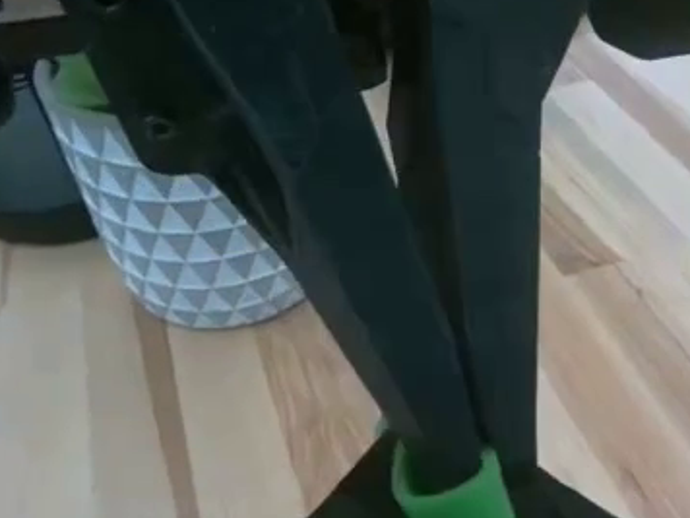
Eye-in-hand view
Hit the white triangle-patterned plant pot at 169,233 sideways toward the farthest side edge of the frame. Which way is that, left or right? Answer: right
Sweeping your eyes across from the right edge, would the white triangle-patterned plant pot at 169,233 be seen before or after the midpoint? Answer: after
